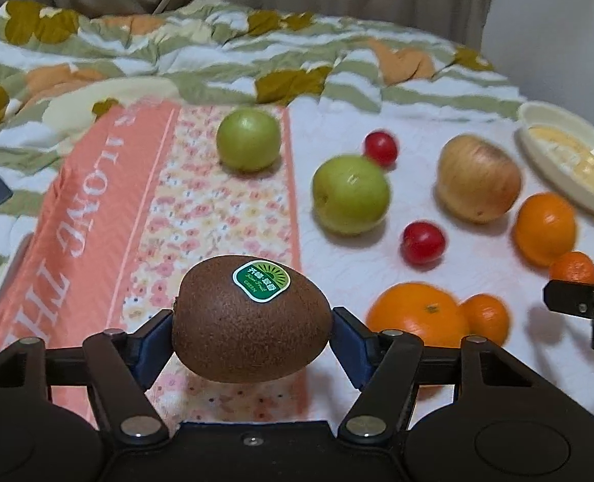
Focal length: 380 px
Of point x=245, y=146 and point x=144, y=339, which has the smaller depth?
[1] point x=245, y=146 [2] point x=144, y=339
[2]
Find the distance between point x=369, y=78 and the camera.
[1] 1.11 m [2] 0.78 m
[2]
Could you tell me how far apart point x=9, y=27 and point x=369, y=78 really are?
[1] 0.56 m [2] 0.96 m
[2]
